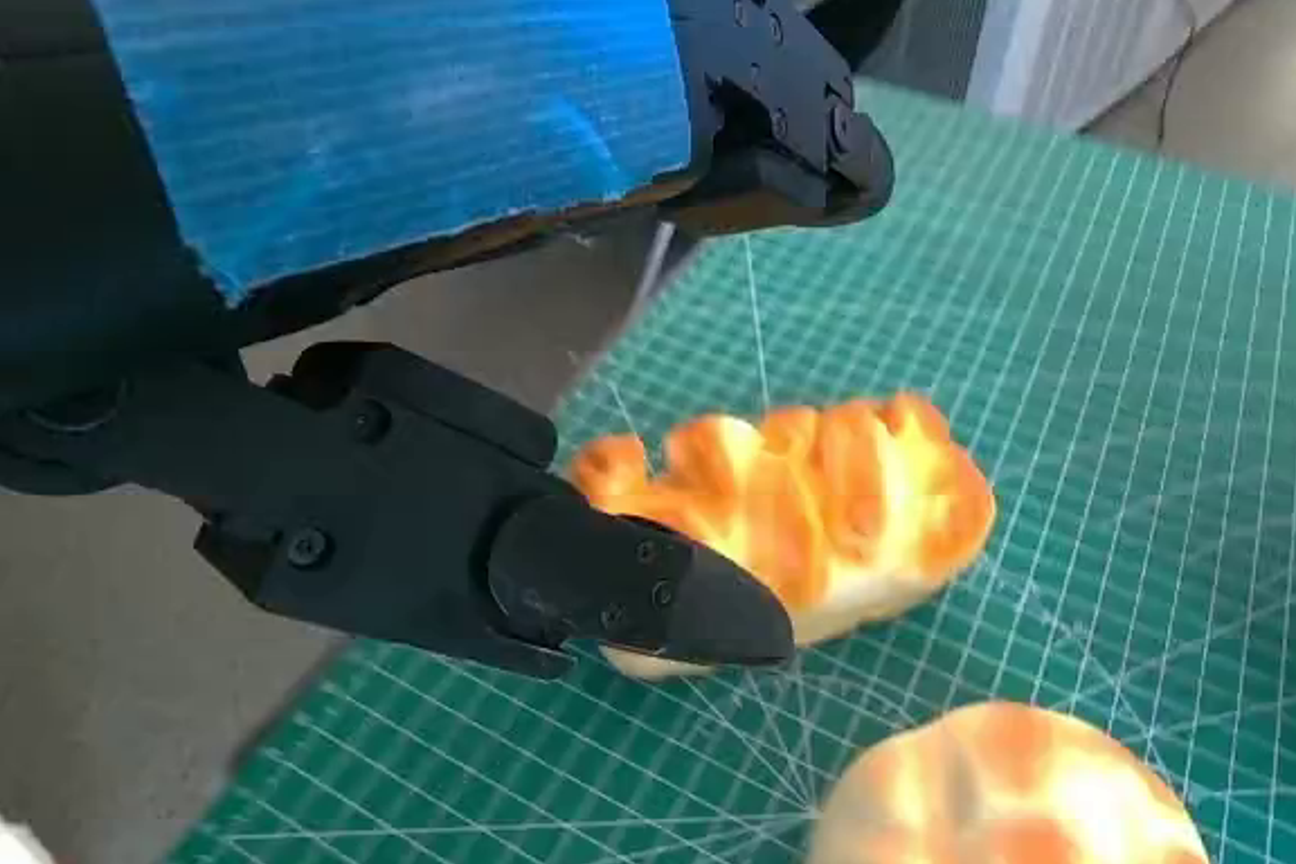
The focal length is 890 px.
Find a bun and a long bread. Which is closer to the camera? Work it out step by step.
Bun: at (1020, 847), depth: about 15.9 cm
Long bread: at (817, 498), depth: about 21.7 cm
Compare the depths: 15.9 < 21.7
Answer: bun
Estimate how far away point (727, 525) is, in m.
0.210
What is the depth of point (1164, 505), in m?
0.275
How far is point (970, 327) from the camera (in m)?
0.325
